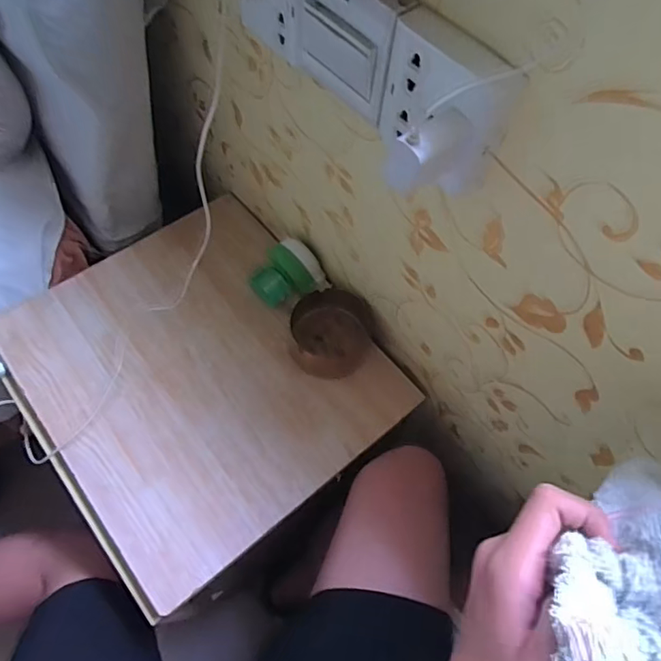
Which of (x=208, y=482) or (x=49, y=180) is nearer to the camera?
(x=208, y=482)

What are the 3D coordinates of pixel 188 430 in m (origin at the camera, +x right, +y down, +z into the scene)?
(-0.155, 0.109, 0.559)

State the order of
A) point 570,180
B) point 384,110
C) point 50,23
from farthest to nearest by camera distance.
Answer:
point 50,23
point 384,110
point 570,180

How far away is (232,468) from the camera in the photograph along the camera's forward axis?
0.547 m

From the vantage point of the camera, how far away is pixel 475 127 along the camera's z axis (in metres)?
0.308

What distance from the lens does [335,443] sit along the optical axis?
55.7cm

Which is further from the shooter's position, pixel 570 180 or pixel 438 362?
pixel 438 362

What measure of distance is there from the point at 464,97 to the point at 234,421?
0.404m

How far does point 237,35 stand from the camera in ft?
1.596

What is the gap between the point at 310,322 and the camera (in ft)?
2.009

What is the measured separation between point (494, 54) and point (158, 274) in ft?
1.549

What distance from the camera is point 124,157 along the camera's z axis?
0.621m

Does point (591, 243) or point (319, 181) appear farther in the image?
point (319, 181)

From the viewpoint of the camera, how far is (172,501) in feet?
1.712

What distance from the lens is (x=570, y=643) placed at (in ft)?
0.687

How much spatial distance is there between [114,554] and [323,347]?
0.304 metres

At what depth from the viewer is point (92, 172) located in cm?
62.7

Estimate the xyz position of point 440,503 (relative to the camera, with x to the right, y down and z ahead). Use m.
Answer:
(0.112, 0.176, 0.521)

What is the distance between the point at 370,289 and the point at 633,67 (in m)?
0.353

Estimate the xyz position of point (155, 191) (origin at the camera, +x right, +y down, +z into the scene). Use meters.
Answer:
(-0.242, -0.192, 0.706)

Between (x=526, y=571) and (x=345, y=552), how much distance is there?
0.270 meters

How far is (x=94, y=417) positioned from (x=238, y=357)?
166mm

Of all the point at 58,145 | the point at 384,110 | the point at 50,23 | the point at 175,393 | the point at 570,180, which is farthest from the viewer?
the point at 58,145
